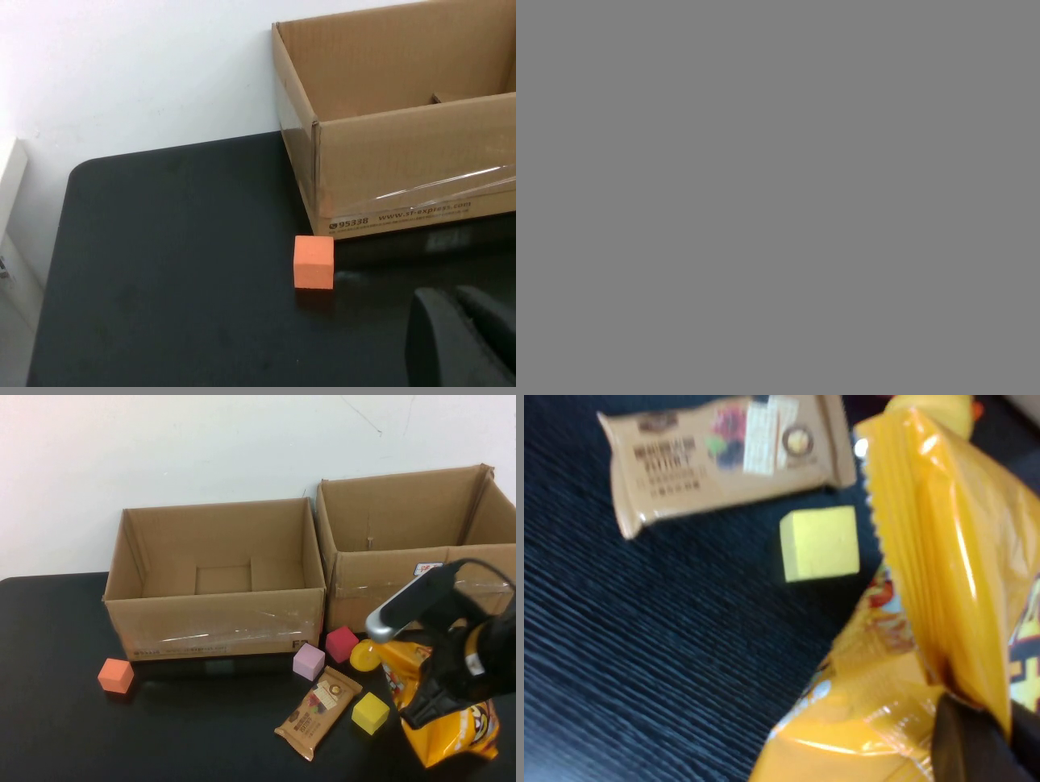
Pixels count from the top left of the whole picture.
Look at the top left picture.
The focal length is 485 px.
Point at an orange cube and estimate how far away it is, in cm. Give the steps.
Position in the image: (313, 261)
Edges: (313, 236), (313, 288)
Span in pixels = 288 − 236 = 52 px
Actual span ≈ 5.0 cm
Distance = focal length × actual span ÷ span in pixels = 485 × 5.0 ÷ 52 = 46.6 cm
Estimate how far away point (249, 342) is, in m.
0.433
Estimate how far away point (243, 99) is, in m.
0.643
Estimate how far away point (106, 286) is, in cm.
49.6
